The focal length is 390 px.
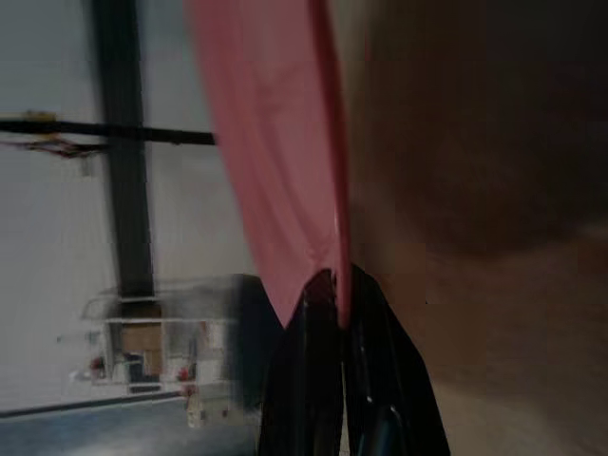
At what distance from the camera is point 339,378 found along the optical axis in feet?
0.223

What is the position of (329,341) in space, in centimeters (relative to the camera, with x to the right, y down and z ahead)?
(0.5, 2.2, 7.2)

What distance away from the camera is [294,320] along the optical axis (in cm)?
7.6

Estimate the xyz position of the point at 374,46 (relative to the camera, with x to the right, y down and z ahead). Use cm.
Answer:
(4.0, -10.2, 21.8)

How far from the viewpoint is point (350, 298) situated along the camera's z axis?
0.079m

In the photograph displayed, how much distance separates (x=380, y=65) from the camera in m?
0.212

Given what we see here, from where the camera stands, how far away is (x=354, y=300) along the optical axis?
8.0 cm

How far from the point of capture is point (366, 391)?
0.066 m

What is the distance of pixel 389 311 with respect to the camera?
80mm

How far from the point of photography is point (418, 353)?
7.3 cm

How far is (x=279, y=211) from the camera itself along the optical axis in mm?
169

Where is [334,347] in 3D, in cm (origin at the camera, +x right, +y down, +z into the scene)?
(0.6, 2.3, 7.2)
